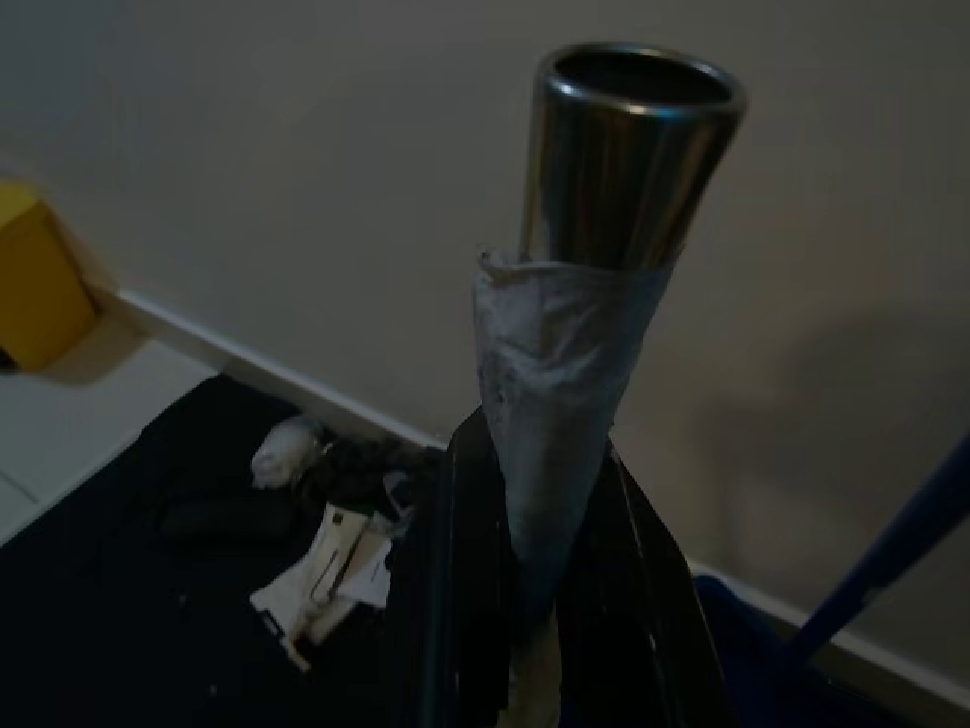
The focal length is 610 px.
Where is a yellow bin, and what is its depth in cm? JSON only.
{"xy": [46, 337], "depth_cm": 94.3}
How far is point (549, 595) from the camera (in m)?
0.07
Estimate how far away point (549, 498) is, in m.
0.06
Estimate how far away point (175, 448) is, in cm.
84.9
